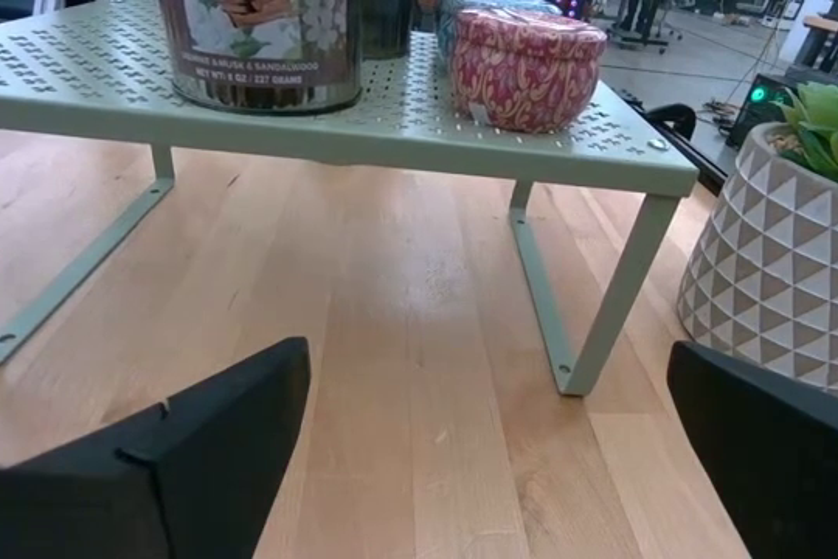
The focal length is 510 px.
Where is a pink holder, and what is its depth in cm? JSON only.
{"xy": [523, 64], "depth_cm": 18.6}
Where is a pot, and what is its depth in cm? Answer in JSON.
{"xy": [813, 292], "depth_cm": 25.6}
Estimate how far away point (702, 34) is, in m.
4.33
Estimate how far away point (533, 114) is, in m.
0.20
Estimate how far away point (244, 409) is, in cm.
7.9
